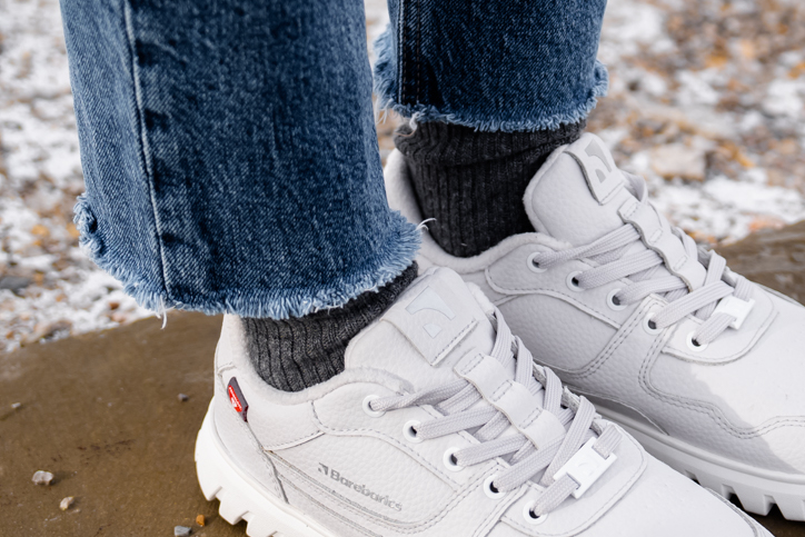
Query: Estimate how far from the lens the white shoelace at (509, 436) is.
Result: 755 mm
Query: Work out how far the dark grey sock at (476, 179) is from the camera's viewpoint.
Result: 827 mm
Query: distance camera the frayed jean hem at (247, 299)
Result: 705 mm
